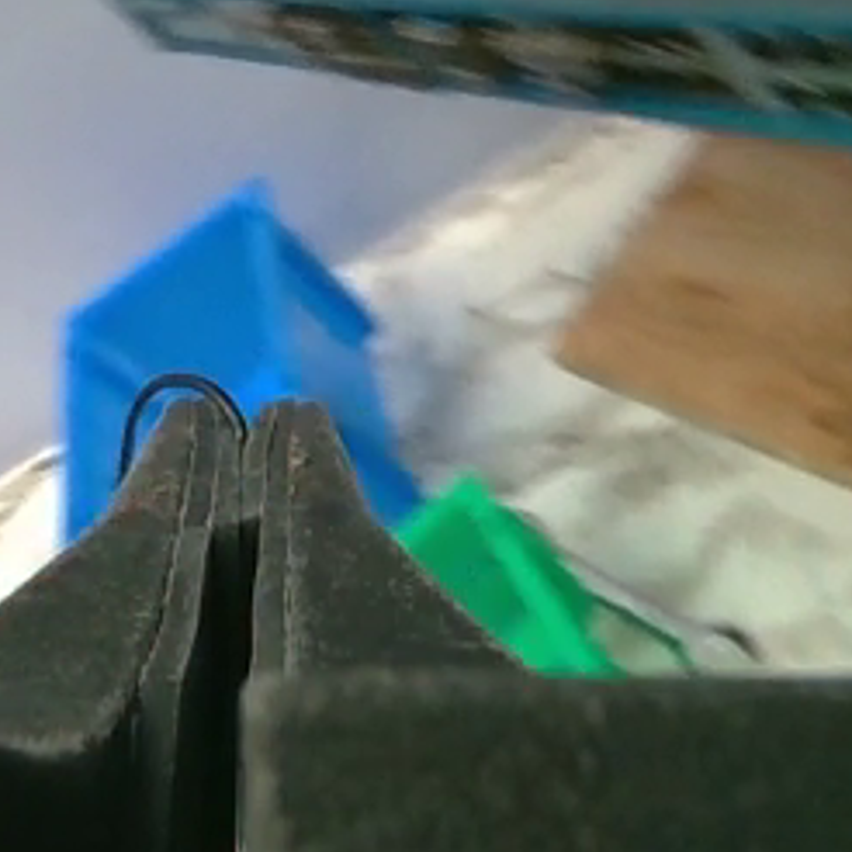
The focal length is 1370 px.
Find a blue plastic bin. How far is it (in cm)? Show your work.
Pixel: (206, 327)
Opposite edges: (68, 366), (365, 350)
Size in pixels = √((365 - 68)² + (366 - 350)²) = 297 px
True size ≈ 17.1 cm
Depth = focal length × true size / size in pixels = 1370 × 17.1 / 297 = 78.9 cm
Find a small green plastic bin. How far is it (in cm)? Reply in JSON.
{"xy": [476, 545], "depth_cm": 57.8}
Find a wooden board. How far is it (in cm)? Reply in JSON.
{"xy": [760, 309], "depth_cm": 61.3}
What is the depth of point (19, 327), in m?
0.886
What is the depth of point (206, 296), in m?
0.799
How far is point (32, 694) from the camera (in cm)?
7.2
